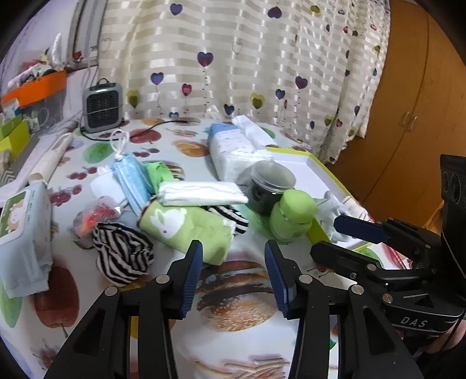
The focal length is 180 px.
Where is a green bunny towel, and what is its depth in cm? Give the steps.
Position in the image: (174, 225)
Opposite edges: (177, 250), (195, 206)
Size in the image = sqrt((195 - 177)^2 + (250 - 206)^2) = 48 px
Real size: about 5.6 cm
Depth = focal length * real size / size in the image = 180 * 5.6 / 48 = 21.0 cm
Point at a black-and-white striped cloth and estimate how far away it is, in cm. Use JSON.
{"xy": [125, 257], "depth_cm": 14.3}
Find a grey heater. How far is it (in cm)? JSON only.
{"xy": [102, 100], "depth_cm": 32.5}
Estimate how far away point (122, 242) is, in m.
0.157
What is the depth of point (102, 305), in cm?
5.1
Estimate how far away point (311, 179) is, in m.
0.395
